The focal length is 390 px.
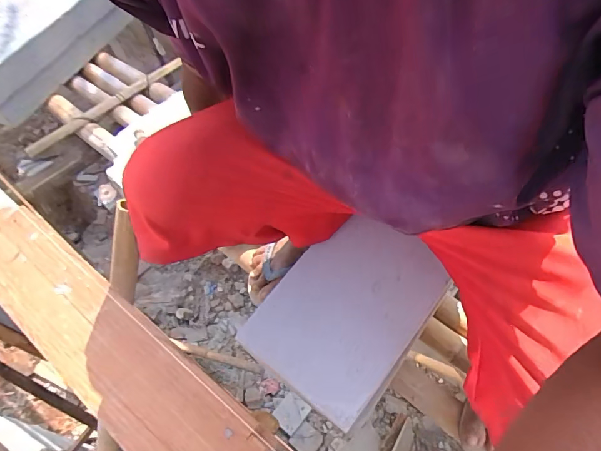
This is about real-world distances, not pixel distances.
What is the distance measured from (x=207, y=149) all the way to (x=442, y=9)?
32.1cm

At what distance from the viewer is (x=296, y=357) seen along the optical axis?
1.718ft

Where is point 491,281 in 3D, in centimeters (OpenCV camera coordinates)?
(18.2, 5.4, 36.0)

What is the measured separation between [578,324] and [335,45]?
28.0 centimetres

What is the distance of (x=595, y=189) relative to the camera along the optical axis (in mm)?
160

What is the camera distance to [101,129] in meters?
1.148

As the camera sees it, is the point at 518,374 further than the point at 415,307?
No

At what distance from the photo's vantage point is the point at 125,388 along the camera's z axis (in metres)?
0.422

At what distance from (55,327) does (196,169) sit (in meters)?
0.264

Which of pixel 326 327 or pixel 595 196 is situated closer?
pixel 595 196

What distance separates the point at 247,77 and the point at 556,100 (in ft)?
0.631

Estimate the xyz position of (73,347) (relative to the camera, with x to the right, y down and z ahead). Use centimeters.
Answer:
(-26.6, 14.5, 46.0)

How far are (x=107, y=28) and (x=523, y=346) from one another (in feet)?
5.143

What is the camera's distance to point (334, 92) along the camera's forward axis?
0.829 feet

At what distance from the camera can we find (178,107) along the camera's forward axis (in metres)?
1.140

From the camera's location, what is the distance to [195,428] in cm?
38.8

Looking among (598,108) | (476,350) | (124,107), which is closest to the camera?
(598,108)

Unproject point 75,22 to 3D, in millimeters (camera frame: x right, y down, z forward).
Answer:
(-694, -624, 1303)

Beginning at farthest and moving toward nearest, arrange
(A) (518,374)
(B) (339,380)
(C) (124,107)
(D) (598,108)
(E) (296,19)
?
1. (C) (124,107)
2. (B) (339,380)
3. (A) (518,374)
4. (E) (296,19)
5. (D) (598,108)

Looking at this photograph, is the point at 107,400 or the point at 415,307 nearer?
the point at 107,400

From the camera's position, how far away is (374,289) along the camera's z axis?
1.833 feet

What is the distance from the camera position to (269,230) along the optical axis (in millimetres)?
552

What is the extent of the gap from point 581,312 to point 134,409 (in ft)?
1.431
